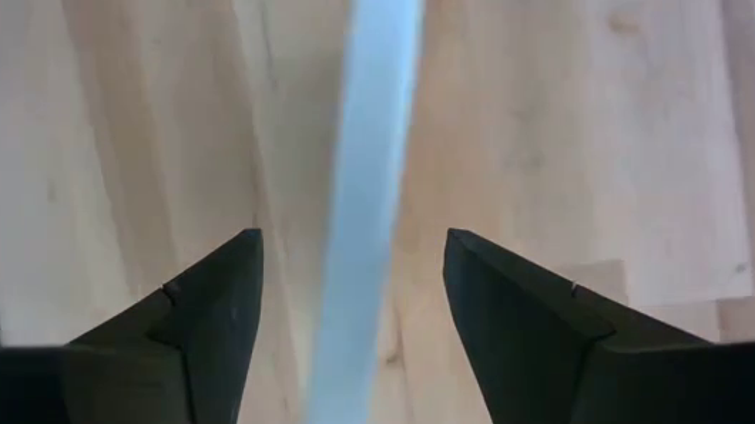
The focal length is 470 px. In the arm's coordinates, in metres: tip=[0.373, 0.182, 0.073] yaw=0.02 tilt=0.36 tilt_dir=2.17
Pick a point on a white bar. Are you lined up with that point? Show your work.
White bar: pixel (366, 162)
Where the gripper would land: (359, 254)
Offset right in the picture ≈ 0.002 m
Offset up in the picture ≈ 0.022 m
Picture right, in the arm's axes = (cos(yaw), sin(yaw)) = (cos(0.02), sin(0.02)) = (1.000, 0.020)
Picture up, in the arm's axes = (-sin(yaw), cos(yaw)) = (-0.020, 1.000)
Move = offset right × picture right + offset up × picture up = 0.002 × (1.000, 0.020) + 0.022 × (-0.020, 1.000) = (0.002, 0.022) m
Goal = tip + move = (0.373, 0.182) + (0.002, 0.022) = (0.375, 0.204) m
Distance to move = √(0.002² + 0.022²) = 0.022 m
Lined up (within 0.02 m)? 0.022 ≥ 0.02, so no
